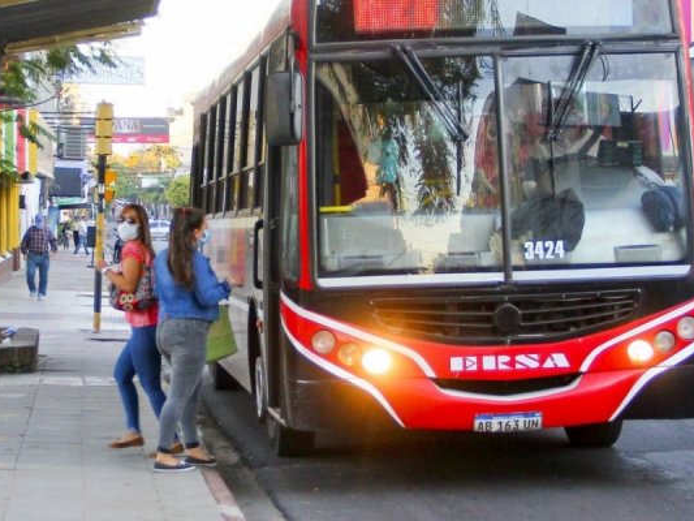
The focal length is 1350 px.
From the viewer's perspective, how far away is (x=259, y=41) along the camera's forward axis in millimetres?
9981

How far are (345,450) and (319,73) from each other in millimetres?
3160

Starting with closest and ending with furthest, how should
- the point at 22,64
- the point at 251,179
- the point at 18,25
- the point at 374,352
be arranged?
the point at 374,352 → the point at 251,179 → the point at 18,25 → the point at 22,64

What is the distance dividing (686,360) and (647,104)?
62.5 inches

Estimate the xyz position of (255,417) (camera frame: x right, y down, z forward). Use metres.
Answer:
(-0.82, 1.41, 12.22)

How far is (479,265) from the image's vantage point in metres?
8.06

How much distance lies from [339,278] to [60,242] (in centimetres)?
6367

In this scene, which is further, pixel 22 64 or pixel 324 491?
pixel 22 64

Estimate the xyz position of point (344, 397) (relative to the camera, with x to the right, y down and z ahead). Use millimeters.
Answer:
(-15, 813, 8016)

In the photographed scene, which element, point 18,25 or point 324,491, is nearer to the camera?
point 324,491

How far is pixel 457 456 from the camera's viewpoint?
982 cm

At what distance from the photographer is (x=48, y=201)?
214ft

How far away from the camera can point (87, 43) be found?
15.1 meters

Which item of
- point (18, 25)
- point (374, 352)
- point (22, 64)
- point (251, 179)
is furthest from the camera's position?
point (22, 64)

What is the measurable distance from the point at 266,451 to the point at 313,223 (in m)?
2.80

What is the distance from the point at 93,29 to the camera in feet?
44.5

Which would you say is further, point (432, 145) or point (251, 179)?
point (251, 179)

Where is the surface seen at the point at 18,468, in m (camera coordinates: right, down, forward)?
(-2.13, 1.35, 8.81)

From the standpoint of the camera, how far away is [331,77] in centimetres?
820

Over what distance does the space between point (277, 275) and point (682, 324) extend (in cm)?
254

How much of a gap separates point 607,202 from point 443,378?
1496 mm

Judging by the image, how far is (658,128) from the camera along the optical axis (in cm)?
836

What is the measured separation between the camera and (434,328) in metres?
8.00
